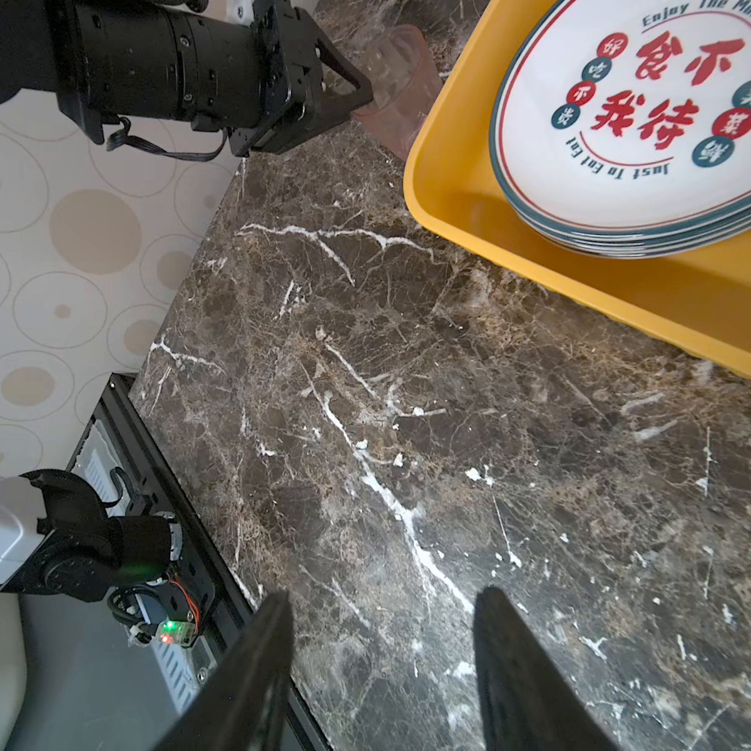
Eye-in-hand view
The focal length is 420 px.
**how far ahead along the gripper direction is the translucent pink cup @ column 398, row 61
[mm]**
345 mm

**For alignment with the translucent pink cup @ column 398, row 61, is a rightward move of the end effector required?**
yes

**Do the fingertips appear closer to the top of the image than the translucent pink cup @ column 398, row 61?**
no

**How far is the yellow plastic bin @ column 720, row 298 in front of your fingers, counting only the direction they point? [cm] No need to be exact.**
16 cm

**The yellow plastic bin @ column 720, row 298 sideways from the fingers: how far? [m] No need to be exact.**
0.19 m right

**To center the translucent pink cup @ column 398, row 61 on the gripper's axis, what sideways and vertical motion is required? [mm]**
16 mm right, then 145 mm up

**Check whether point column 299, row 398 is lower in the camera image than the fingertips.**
no

